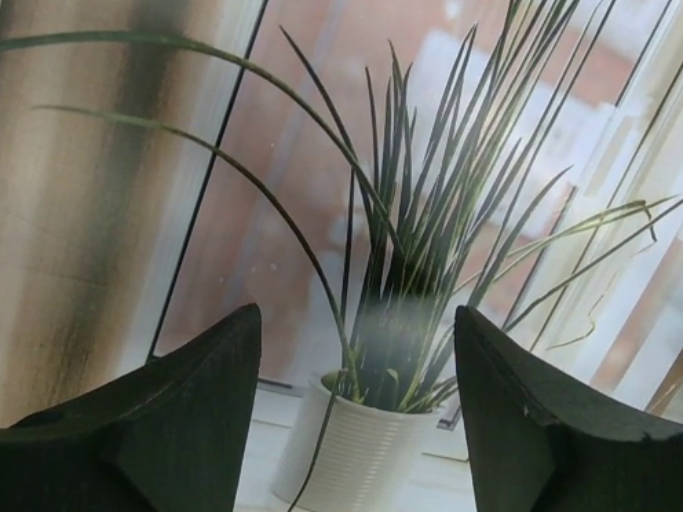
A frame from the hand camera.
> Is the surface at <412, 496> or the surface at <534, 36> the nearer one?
The surface at <534, 36>
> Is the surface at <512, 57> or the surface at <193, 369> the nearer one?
The surface at <193, 369>
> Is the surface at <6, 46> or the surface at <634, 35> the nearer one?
The surface at <6, 46>
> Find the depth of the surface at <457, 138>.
14.3 centimeters
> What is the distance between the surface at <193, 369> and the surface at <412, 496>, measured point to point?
12.1 centimeters
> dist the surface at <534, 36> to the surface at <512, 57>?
0.8 centimeters
